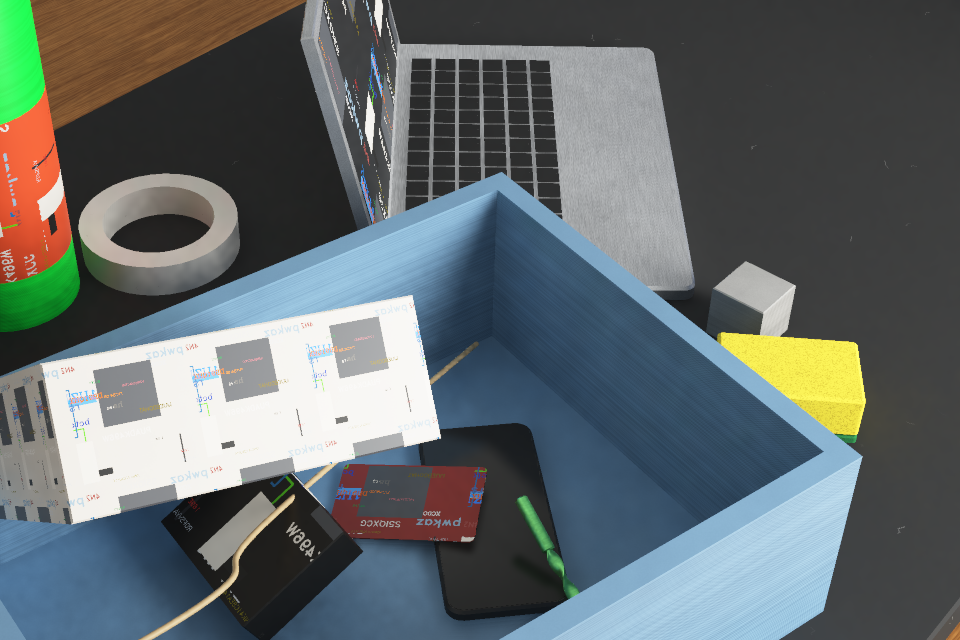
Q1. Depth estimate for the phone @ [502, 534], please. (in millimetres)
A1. 895 millimetres

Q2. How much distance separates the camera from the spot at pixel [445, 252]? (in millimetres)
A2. 965 millimetres

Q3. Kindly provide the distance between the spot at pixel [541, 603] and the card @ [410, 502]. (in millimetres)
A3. 102 millimetres

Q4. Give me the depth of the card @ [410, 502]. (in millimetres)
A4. 910 millimetres

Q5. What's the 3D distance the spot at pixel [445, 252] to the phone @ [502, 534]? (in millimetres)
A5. 179 millimetres

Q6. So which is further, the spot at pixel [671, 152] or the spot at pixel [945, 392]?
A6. The spot at pixel [671, 152]

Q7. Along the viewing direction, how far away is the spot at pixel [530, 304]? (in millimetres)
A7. 982 millimetres

